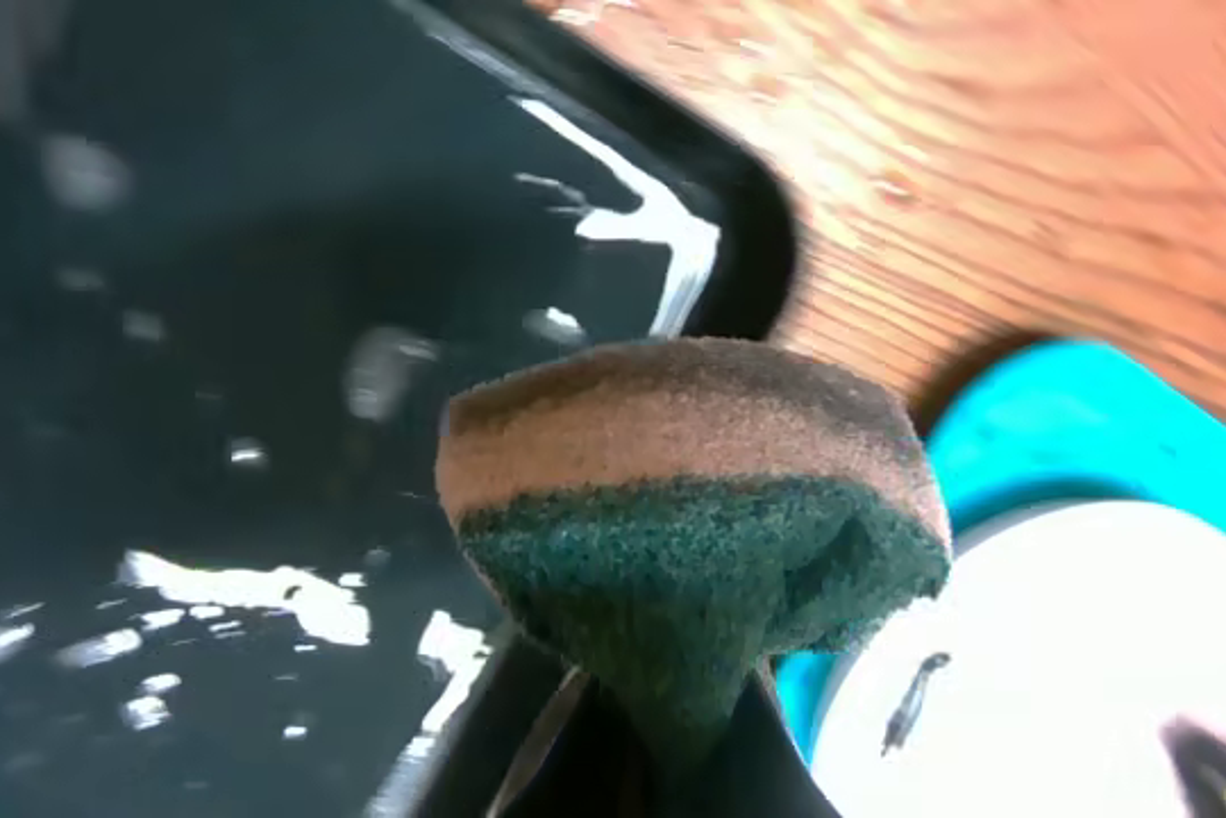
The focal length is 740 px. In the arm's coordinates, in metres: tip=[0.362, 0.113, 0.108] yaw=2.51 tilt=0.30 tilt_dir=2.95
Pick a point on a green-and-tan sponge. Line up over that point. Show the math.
Green-and-tan sponge: pixel (691, 523)
Where the gripper would land: (555, 407)
Offset right in the image ≈ -0.001 m
Offset up in the image ≈ 0.029 m (as if seen from straight overhead; perspective puts the point's pixel below the landing spot)
Image right, in the arm's axes = (cos(yaw), sin(yaw)) = (cos(2.51), sin(2.51)) = (-0.807, 0.590)
Image up, in the arm's axes = (-sin(yaw), cos(yaw)) = (-0.590, -0.807)
Move = offset right × image right + offset up × image up = -0.001 × (-0.807, 0.590) + 0.029 × (-0.590, -0.807) = (-0.016, -0.024) m
Goal = tip + move = (0.362, 0.113) + (-0.016, -0.024) = (0.346, 0.089) m
Length of the move = √((-0.016)² + (-0.024)²) = 0.029 m
Lined up before the move (within 0.02 m)? 0.029 ≥ 0.02, so no
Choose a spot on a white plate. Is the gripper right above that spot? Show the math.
White plate: pixel (1077, 637)
Where the gripper would land: (555, 407)
Offset right in the image ≈ 0.187 m
Offset up in the image ≈ -0.103 m
Image right, in the arm's axes = (cos(yaw), sin(yaw)) = (cos(2.51), sin(2.51)) = (-0.807, 0.590)
Image up, in the arm's axes = (-sin(yaw), cos(yaw)) = (-0.590, -0.807)
Move = offset right × image right + offset up × image up = 0.187 × (-0.807, 0.590) + (-0.103) × (-0.590, -0.807) = (-0.090, 0.193) m
Goal = tip + move = (0.362, 0.113) + (-0.090, 0.193) = (0.272, 0.306) m
Length of the move = √((-0.090)² + 0.193²) = 0.213 m
Lined up (within 0.02 m)? 0.213 ≥ 0.02, so no
